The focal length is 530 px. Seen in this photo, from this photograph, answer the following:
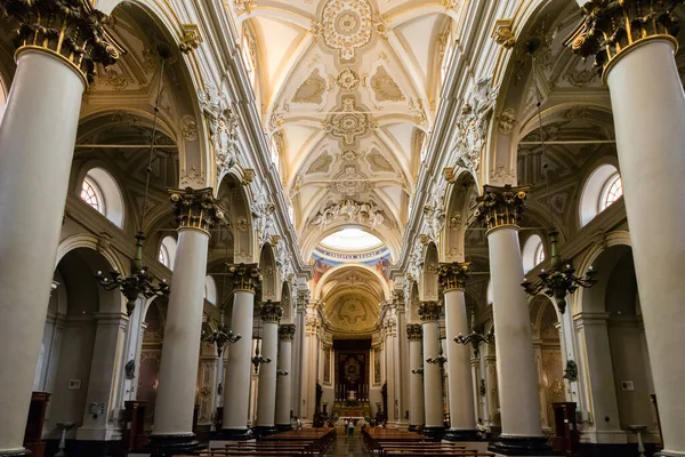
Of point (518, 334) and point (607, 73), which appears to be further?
point (518, 334)

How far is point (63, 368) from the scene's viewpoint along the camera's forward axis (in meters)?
15.8

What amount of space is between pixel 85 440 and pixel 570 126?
15958mm

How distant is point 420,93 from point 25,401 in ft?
49.3

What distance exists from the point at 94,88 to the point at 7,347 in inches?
323

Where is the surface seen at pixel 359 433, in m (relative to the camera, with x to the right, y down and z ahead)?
(1.18, 14.65, 37.81)

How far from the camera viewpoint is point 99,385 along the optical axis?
50.7 ft

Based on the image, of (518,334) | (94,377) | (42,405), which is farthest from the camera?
(94,377)

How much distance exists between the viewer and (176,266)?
10.7 meters

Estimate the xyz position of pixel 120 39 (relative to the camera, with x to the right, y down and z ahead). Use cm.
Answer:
(-447, -380, 1064)

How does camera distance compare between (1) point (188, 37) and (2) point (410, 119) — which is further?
(2) point (410, 119)

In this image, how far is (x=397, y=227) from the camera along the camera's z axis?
28.5 metres

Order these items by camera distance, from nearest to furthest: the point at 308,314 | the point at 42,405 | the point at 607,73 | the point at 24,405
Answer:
the point at 24,405
the point at 607,73
the point at 42,405
the point at 308,314

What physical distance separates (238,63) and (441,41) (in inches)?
265

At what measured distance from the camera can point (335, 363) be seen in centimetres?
4750

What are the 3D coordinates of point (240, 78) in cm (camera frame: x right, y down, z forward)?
(-251, -369, 1301)

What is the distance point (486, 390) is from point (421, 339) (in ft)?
15.5

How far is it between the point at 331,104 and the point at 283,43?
3835 mm

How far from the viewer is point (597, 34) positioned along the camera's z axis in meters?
6.11

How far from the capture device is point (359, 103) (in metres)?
20.0

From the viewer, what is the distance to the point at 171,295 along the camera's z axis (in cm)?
1038

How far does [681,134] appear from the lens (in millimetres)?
5180

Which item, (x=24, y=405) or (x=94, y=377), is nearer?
(x=24, y=405)
